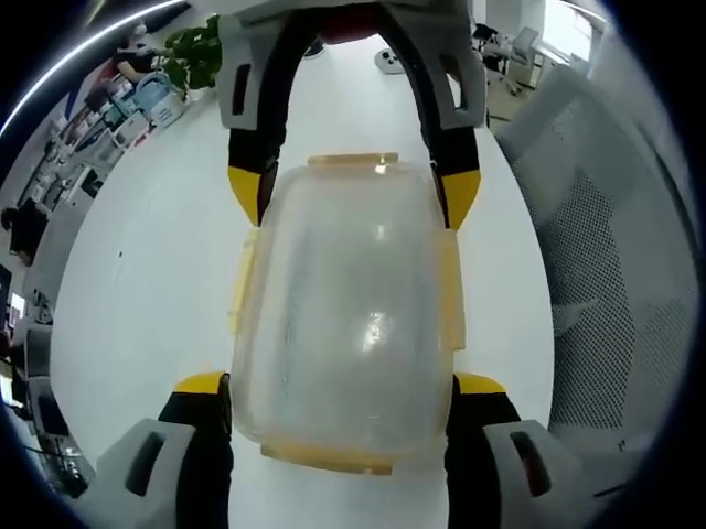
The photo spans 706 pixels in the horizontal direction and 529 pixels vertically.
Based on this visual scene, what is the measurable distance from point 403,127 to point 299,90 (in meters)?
0.255

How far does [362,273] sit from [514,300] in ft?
0.438

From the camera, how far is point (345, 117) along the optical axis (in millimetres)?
288

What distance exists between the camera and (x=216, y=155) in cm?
30.1

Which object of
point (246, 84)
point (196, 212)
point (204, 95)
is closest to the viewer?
point (246, 84)

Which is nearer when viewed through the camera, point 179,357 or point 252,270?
point 252,270

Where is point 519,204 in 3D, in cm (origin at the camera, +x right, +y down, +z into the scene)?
(18.5, -6.8, 19.7)

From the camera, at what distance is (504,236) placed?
185mm

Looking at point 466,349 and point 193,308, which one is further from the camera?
point 193,308

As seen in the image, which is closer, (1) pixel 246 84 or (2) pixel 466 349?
(1) pixel 246 84

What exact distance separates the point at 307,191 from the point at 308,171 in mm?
16

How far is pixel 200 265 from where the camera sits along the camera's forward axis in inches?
8.52

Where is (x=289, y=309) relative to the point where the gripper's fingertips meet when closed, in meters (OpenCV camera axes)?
(-0.037, -0.022, 0.028)

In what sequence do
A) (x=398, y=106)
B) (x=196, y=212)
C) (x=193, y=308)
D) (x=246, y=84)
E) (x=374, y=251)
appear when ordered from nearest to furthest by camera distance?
(x=246, y=84) → (x=374, y=251) → (x=193, y=308) → (x=196, y=212) → (x=398, y=106)

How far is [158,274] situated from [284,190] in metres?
0.210

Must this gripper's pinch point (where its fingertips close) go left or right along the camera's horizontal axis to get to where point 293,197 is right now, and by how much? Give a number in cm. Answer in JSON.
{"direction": "left", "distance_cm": 4.0}

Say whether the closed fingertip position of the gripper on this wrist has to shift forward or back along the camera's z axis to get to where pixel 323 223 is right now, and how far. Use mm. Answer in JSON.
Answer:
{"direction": "forward", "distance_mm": 49}

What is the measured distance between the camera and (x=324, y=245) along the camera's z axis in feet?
0.556

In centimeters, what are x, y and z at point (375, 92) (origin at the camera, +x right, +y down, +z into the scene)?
(4.7, -30.2, 31.8)

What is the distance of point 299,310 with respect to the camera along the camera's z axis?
0.153m

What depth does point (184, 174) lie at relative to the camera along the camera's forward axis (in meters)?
0.301

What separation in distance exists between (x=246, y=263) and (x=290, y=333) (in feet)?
0.174

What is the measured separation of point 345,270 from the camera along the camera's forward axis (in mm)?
163

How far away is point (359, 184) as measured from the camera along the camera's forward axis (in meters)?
0.177

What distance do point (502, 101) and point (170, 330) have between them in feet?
9.638

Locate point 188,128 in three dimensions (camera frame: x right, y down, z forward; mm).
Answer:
(-401, -346, 402)

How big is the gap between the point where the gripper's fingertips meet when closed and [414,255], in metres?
0.084
